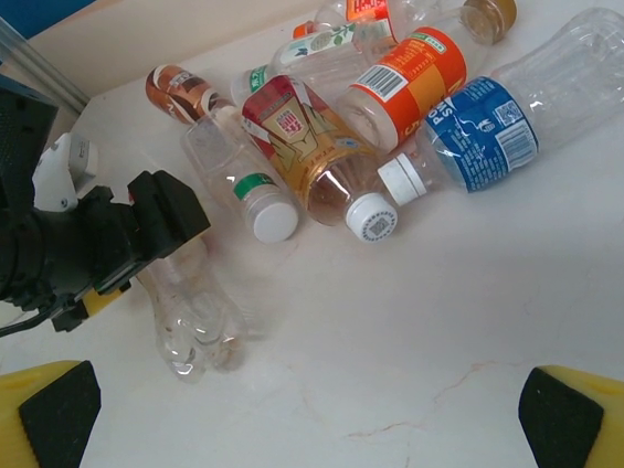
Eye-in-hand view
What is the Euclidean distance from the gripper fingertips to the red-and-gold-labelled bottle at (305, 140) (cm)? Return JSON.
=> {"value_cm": 24.0}
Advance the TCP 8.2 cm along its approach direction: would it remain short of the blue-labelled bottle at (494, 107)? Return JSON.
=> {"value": true}
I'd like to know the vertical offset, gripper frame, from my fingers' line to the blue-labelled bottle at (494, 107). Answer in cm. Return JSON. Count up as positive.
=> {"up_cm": 2.3}
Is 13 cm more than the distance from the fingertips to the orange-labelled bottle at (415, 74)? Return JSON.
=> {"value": false}
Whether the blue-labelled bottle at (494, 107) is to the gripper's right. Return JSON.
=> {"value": true}
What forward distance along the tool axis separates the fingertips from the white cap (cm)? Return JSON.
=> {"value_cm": 23.1}
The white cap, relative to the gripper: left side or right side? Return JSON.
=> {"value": "left"}
